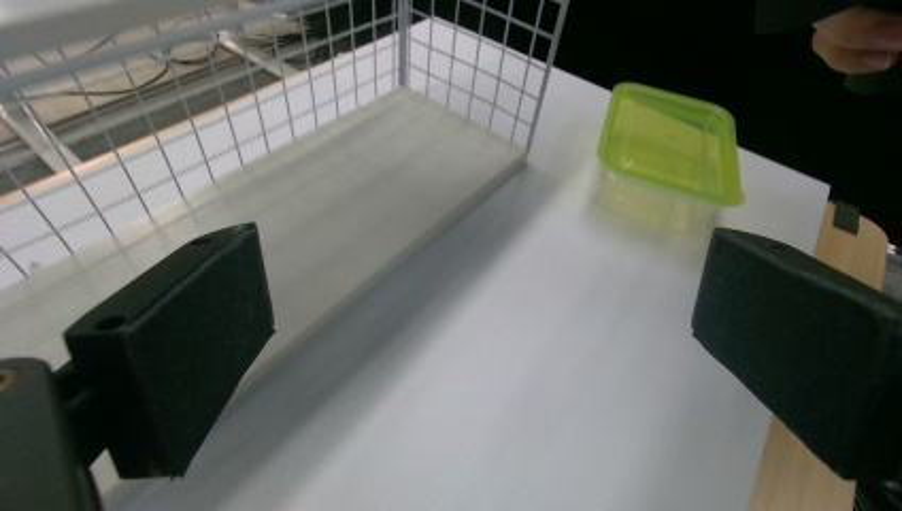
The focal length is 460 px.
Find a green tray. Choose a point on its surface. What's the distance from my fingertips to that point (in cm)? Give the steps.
Where the fingertips would meet: pixel (471, 235), depth ≈ 10.8 cm
Green tray: pixel (673, 143), depth ≈ 45.6 cm
Forward = object depth - fingertip depth = 45.6 - 10.8 = 34.8 cm
Right of the fingertips ≈ 21.5 cm
Down from the fingertips ≈ -10.7 cm
Total distance = √(forward² + right² + down²) = √(34.8² + 21.5² + (-10.7)²) = 42.3 cm
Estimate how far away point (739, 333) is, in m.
0.079
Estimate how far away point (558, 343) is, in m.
0.302
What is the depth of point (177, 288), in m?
0.065
